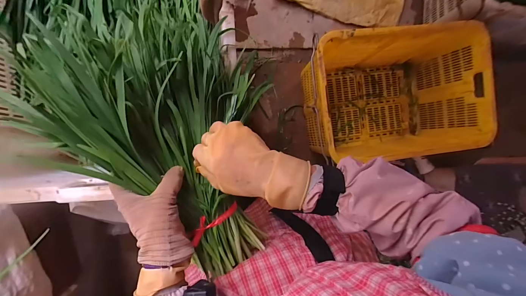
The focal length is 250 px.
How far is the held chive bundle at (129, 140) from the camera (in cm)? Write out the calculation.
Opposite edges: (17, 64), (262, 235)
True size ≈ 48.1 cm
Size in the image = √((262 - 17)² + (235 - 64)²) = 299 px
Depth = focal length · true size / size in the image = 250 · 48.1 / 299 = 40.2 cm
